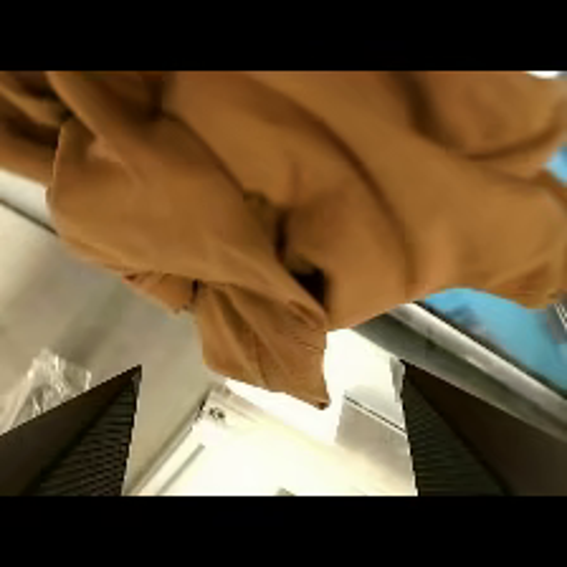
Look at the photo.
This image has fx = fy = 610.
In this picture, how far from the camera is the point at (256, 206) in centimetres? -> roughly 24.1 centimeters
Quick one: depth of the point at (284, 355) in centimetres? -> roughly 29.2 centimeters
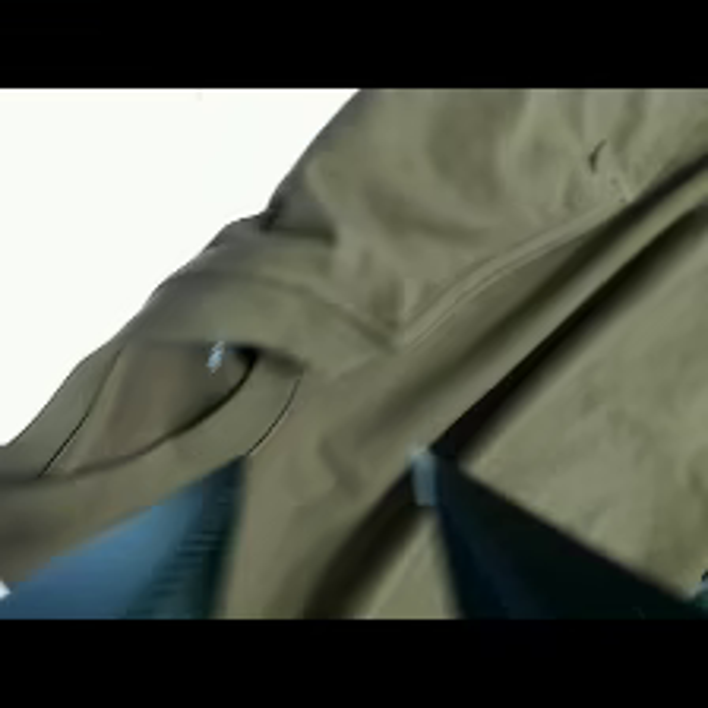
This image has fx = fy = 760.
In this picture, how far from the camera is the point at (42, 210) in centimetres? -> roughly 23.9 centimeters
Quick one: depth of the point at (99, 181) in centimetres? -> roughly 24.5 centimeters
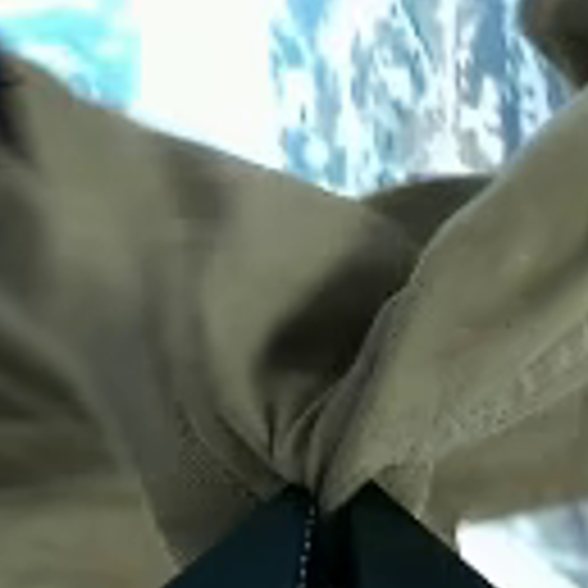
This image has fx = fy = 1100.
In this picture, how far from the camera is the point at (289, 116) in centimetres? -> roughly 41.7 centimeters
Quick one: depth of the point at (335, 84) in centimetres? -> roughly 42.1 centimeters
